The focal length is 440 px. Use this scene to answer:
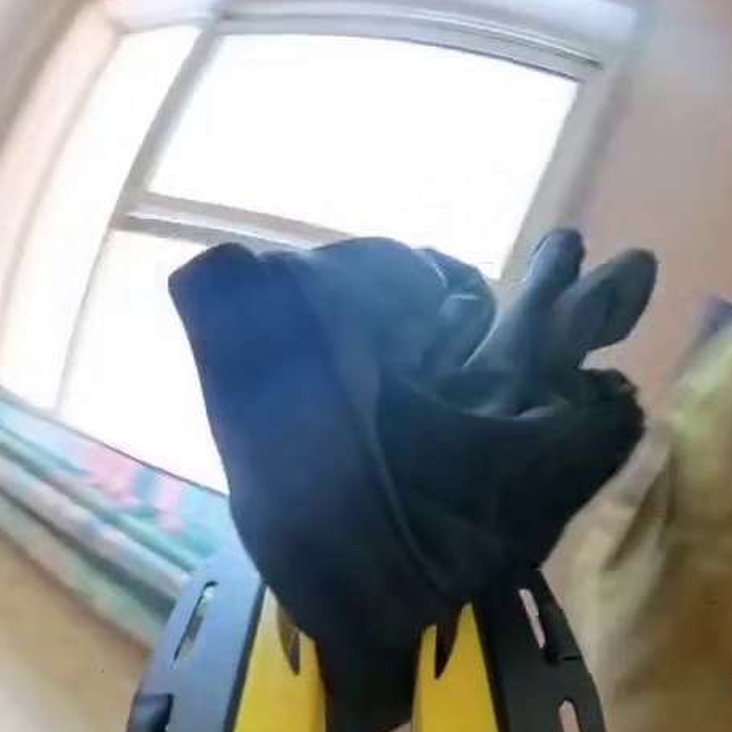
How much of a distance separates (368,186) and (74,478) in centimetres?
113.9

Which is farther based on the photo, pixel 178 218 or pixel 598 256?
pixel 178 218

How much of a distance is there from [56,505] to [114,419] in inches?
19.74

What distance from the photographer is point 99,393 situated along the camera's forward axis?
144.5cm

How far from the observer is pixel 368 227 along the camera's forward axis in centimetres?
131.4

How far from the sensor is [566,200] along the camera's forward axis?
3.292ft

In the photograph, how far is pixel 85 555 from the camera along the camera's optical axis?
928 mm

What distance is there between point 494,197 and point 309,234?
52.9cm

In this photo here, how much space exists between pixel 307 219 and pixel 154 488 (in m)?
0.887

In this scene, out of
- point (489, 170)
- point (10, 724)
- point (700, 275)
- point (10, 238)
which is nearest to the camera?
point (10, 724)

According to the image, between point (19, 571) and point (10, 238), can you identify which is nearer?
point (19, 571)

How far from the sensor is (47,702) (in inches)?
25.92

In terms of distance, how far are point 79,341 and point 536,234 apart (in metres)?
1.534

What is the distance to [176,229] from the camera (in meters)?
1.475

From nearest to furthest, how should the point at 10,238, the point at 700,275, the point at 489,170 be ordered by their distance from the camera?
the point at 700,275
the point at 489,170
the point at 10,238

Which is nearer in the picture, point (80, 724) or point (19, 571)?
point (80, 724)

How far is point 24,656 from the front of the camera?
0.756m

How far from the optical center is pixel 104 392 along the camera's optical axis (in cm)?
143.9

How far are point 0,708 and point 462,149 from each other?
1.879 meters

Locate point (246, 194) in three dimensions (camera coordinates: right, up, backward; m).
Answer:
(-0.372, 0.578, -1.444)

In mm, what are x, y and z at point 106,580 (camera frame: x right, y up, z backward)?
(-657, -482, -902)

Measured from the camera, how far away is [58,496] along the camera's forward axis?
37.41 inches

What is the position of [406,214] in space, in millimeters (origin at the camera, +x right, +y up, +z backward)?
(114, 439, -1303)
